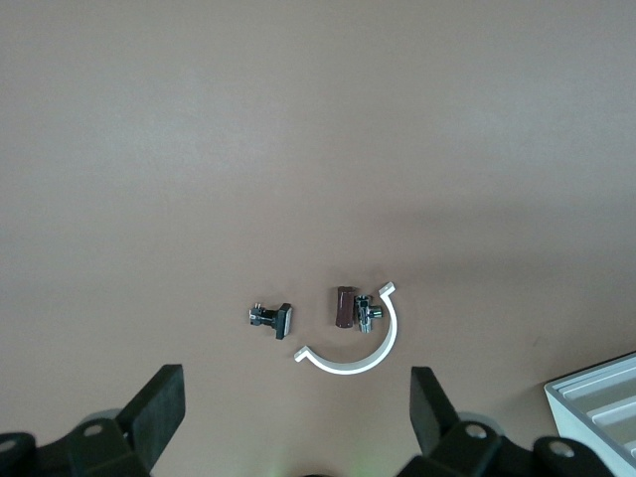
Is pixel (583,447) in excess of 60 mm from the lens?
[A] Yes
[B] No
A
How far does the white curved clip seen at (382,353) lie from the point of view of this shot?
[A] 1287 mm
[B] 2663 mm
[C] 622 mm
C
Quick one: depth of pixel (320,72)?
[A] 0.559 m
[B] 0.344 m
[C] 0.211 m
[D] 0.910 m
A
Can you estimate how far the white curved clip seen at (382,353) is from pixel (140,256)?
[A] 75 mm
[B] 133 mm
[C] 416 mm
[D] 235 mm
C
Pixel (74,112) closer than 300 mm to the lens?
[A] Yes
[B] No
B
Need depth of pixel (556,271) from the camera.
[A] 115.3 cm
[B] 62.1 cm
B
